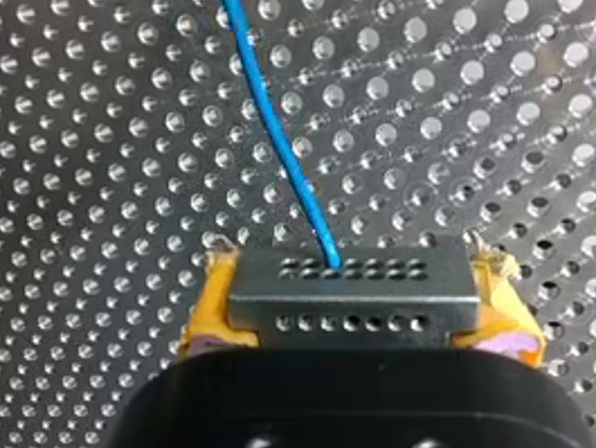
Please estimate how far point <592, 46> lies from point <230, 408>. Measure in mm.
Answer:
About 231 millimetres.
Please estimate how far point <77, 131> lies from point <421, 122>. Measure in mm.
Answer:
About 173 millimetres.
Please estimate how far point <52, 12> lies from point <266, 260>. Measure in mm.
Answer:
About 260 millimetres.
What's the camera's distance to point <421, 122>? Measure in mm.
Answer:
About 288 millimetres.
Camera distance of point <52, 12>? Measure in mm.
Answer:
About 332 millimetres.
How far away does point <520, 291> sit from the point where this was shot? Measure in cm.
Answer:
About 30.0 centimetres.
